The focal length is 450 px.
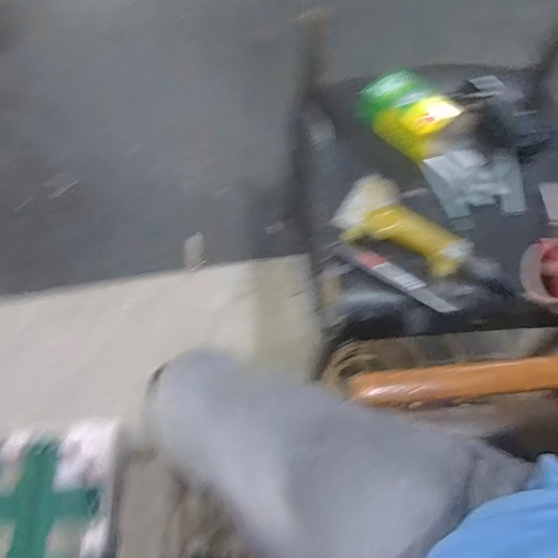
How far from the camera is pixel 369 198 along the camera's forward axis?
61.7 cm

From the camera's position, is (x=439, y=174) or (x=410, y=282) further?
(x=439, y=174)

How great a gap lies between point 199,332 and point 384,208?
561 millimetres

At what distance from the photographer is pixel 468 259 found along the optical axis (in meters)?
0.591

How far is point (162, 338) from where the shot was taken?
3.289 ft

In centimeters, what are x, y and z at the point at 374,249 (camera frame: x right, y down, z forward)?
(12.9, -3.9, 60.3)

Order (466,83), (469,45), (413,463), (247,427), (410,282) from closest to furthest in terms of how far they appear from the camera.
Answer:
(413,463)
(247,427)
(410,282)
(466,83)
(469,45)

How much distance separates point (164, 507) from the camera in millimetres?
869

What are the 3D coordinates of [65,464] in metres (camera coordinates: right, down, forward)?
(-0.262, 0.228, 0.548)

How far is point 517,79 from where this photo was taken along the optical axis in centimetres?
73.4

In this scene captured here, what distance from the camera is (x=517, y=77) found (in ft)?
2.412

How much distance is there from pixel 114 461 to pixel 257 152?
1.385m

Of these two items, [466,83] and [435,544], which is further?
[466,83]

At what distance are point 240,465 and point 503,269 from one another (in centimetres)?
41.5

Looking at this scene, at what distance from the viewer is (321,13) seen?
5.200 feet

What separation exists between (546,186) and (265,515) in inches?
23.16

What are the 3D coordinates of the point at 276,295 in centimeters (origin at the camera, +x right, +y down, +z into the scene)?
(-0.6, 4.1, 108.5)

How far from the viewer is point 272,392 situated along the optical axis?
0.472 metres

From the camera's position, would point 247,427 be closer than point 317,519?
No

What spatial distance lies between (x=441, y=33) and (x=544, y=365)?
137.8 centimetres

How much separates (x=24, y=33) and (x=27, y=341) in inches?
48.11

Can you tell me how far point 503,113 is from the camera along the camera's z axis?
0.684m

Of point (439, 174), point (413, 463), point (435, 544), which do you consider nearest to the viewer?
point (435, 544)
